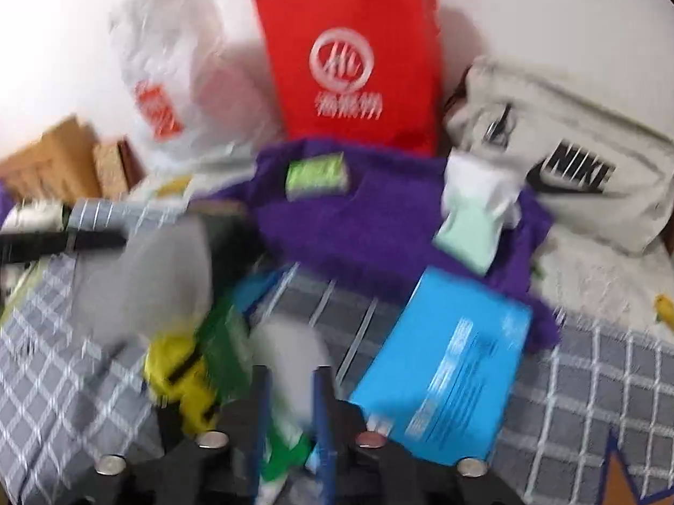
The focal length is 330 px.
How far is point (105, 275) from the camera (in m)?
0.190
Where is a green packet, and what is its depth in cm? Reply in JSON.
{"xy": [317, 174], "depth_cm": 39.6}
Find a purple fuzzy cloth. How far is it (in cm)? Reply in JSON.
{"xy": [369, 237], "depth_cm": 33.3}
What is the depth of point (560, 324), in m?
0.217
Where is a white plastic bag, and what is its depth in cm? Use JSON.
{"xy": [198, 104], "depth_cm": 40.2}
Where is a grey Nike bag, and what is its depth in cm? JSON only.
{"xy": [536, 108], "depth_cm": 26.1}
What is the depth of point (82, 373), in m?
0.275
